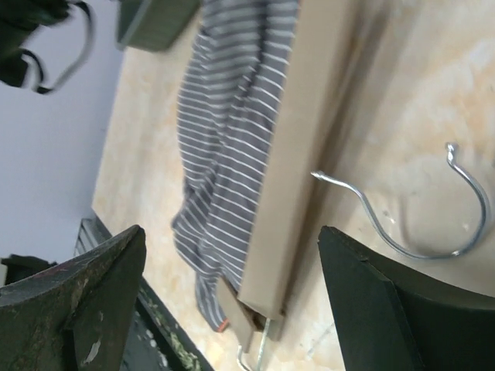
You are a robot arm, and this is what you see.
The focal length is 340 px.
<question>Give the lateral move that would center the gripper on the grey striped underwear. In centimetres, please.</question>
<answer>Left: 0.4 cm</answer>
<question>Give the lateral move that would center the gripper on the dark green bin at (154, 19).
A. right: 10.4 cm
B. left: 10.4 cm</question>
<answer>B.</answer>
<question>Give the lateral move that would center the gripper on the hook at (450, 146).
A. right: 9.7 cm
B. left: 9.7 cm</question>
<answer>A.</answer>
<question>depth from camera for the grey striped underwear
A. 9.0 cm
B. 14.1 cm
C. 21.9 cm
D. 5.8 cm</question>
<answer>C.</answer>
<question>Determine the axial distance between the fingertips and the dark green bin.
A. 71.0 cm
B. 33.4 cm</question>
<answer>B.</answer>
<question>7 cm forward along the gripper axis — would that still leave it short of the hook at (450, 146)?
A. No
B. Yes</question>
<answer>A.</answer>
